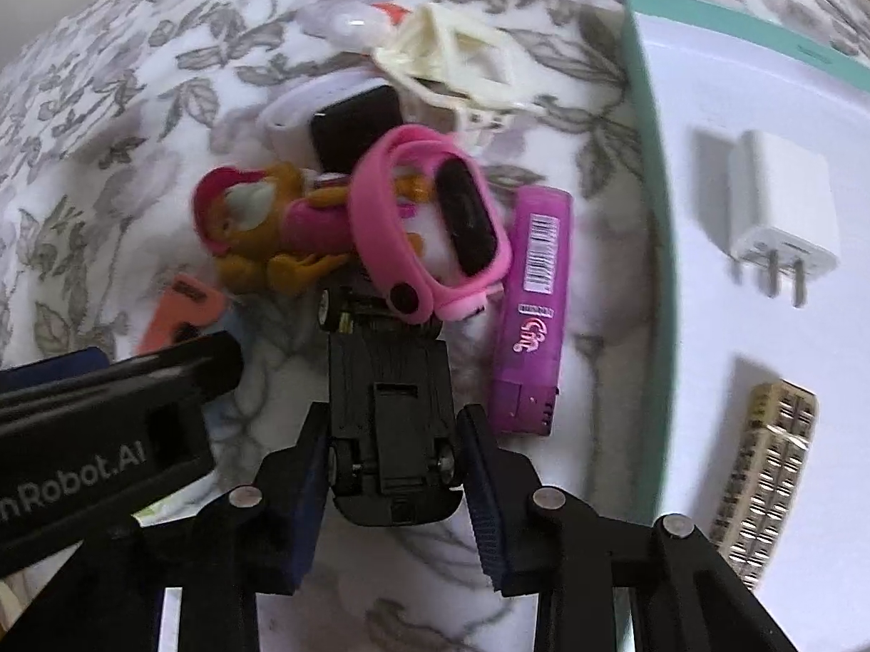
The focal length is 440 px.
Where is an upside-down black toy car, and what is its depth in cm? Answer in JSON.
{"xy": [391, 418], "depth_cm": 11.0}
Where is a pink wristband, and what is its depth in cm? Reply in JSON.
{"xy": [427, 219], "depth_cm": 13.2}
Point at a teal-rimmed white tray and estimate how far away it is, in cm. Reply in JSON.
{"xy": [707, 321], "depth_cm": 11.6}
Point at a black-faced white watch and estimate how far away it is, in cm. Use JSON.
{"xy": [356, 126], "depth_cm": 14.8}
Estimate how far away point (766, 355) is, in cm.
10.6
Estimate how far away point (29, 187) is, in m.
0.241
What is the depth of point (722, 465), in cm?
10.0
